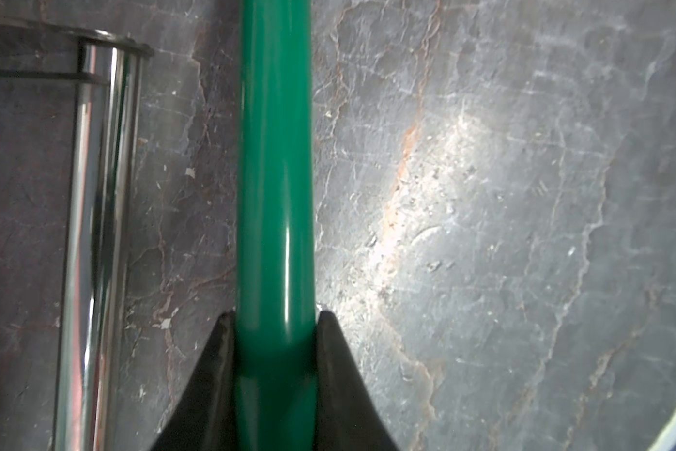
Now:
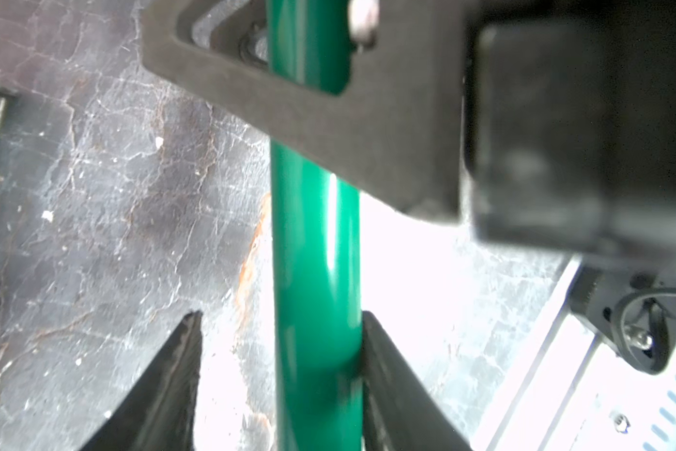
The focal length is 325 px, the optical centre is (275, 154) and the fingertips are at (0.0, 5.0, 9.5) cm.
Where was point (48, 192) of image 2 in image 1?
[187, 149]
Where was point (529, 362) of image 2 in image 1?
out of view
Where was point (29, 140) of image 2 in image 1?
[164, 100]
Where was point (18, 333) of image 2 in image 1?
[179, 282]
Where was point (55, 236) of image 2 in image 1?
[200, 192]
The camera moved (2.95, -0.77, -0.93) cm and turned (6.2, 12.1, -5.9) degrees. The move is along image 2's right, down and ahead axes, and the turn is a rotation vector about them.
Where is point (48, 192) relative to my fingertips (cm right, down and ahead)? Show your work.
Match in image 1: (187, 149)
Lens distortion: small
Without the rotation = (187, 149) rotated by (-6.2, -12.1, 5.9) degrees = (107, 172)
Parallax in x = 107 - 48 = 59 px
Pixels from centre = 107 - 275 = -168 px
Depth = (focal length * move right - pixels from centre * move ahead) / parallax = (325 * 2.95 - (-168) * (-0.93)) / 59 = (958.75 - 156.24) / 59 = 802.51 / 59 = 13.6 cm
Right of the camera = (x - centre x) * depth / focal length = (48 - 275) * 13.6 / 325 = -9.5 cm
Down from the camera = (y - centre y) * depth / focal length = (192 - 154) * 13.6 / 325 = 1.6 cm
Offset = (right, down, depth) - fingertips = (-9.5, 1.6, 13.6) - (0.0, 5.0, 9.5) = (-9.5, -3.4, 4.1) cm
If I closed now, would that point be between the fingertips? no
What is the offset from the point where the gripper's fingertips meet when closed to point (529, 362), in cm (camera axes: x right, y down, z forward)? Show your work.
Match in image 1: out of view, so can't triangulate
Depth ≈ 18.1 cm
Right of the camera ≈ 14.2 cm
Down from the camera ≈ 10.9 cm
Offset = (right, down, depth) - fingertips = (14.2, 10.9, 18.1) - (0.0, 5.0, 9.5) = (14.2, 5.9, 8.6) cm
If I closed now, would that point be between the fingertips? no
